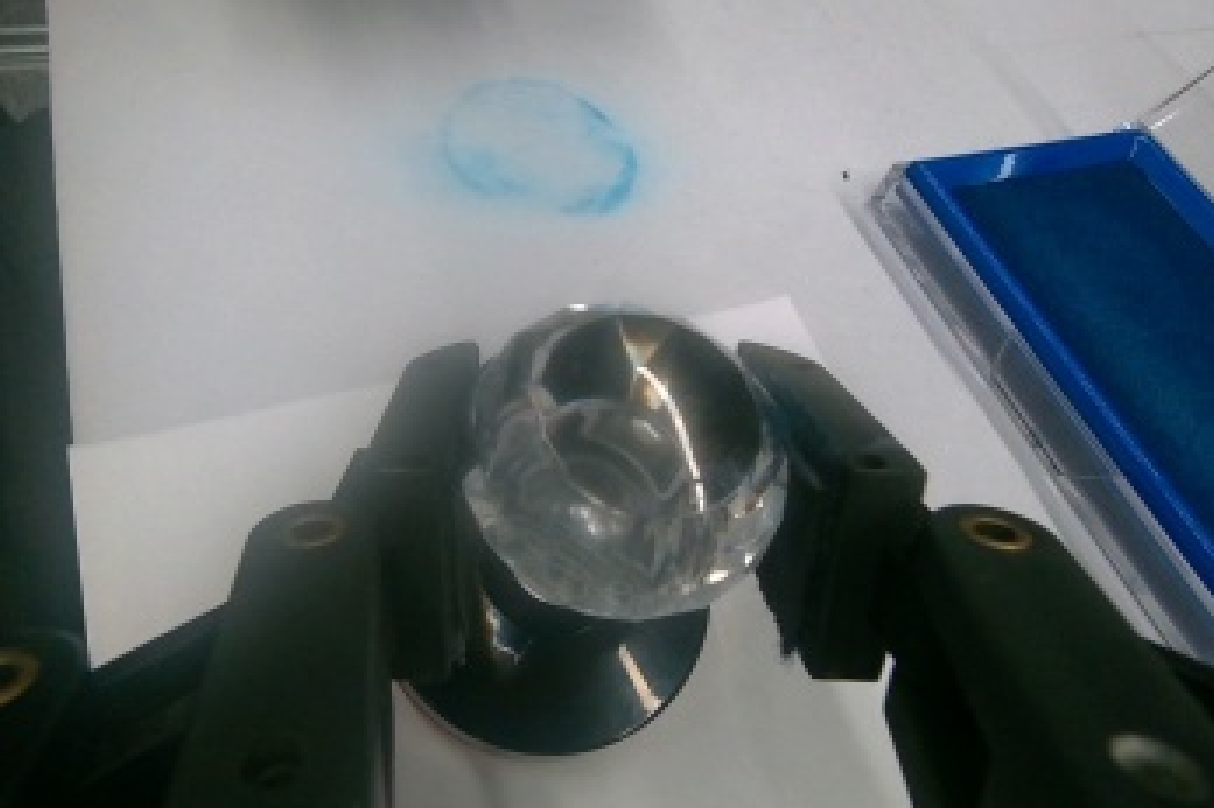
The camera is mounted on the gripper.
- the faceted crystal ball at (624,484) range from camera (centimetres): 8.1
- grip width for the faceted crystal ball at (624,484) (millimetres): 34
